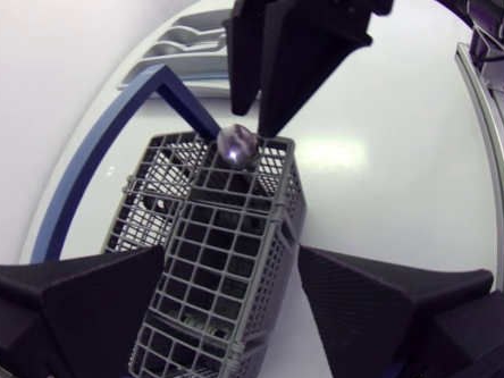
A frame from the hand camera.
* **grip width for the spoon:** 30 mm
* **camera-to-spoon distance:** 184 mm
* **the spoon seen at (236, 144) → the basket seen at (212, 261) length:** 86 mm
